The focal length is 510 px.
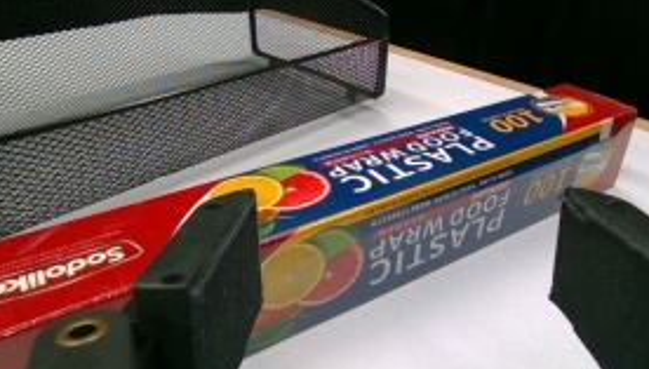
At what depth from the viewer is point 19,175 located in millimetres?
252

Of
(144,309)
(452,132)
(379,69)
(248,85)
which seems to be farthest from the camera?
(379,69)

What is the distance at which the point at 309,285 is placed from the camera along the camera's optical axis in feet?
0.69

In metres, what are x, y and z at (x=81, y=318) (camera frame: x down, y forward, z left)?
(0.018, 0.069, 0.032)

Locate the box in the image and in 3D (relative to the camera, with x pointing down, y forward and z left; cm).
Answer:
(337, 224), at (1.6, 20.2, -0.6)

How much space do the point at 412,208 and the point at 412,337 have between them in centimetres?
5.6

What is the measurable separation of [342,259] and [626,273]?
5.61 inches

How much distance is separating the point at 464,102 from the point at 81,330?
0.41 metres

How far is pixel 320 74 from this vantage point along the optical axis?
1.185 feet

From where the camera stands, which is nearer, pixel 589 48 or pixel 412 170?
pixel 412 170

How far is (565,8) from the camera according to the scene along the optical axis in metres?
1.69

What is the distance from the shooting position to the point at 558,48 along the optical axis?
1760mm

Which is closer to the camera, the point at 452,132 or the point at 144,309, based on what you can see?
the point at 144,309

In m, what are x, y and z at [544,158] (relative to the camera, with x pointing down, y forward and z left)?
(-0.014, 0.261, -0.116)

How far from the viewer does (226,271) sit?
0.08 meters

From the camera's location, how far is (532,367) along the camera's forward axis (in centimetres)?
20.4

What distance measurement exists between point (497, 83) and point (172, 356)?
0.50 metres

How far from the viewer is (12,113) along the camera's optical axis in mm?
412
